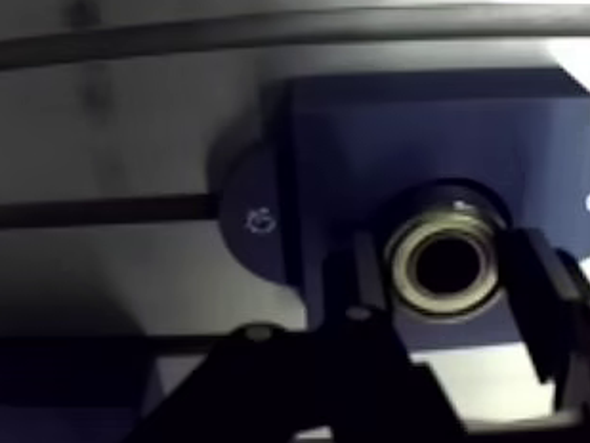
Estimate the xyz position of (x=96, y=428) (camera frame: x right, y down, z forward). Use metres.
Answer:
(-0.070, 0.073, 0.245)

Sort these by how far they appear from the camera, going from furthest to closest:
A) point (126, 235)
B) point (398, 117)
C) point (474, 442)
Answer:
point (126, 235), point (398, 117), point (474, 442)

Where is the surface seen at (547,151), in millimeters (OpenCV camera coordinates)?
(63, -17, 174)

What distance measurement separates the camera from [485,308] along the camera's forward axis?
0.18m

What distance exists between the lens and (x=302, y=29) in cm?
18.9

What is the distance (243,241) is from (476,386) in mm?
101

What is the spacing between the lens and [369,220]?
0.597 ft

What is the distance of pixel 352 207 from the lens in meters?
0.18

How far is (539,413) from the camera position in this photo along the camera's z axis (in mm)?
251

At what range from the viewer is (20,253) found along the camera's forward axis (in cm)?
21.8

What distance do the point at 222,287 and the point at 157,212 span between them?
0.03 m

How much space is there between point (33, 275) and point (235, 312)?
65mm

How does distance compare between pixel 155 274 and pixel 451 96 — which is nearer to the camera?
pixel 451 96

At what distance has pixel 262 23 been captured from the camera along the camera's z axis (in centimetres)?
18.9

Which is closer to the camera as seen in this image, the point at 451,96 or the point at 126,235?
the point at 451,96

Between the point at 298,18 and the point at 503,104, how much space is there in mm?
58

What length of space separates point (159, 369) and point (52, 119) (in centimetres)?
9.1

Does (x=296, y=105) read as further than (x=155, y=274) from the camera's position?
No

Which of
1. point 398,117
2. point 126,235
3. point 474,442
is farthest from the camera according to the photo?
point 126,235

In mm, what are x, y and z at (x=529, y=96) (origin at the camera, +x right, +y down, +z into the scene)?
(57, -30, 170)

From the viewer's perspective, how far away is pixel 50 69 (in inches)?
7.43

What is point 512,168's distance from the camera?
17.7 centimetres
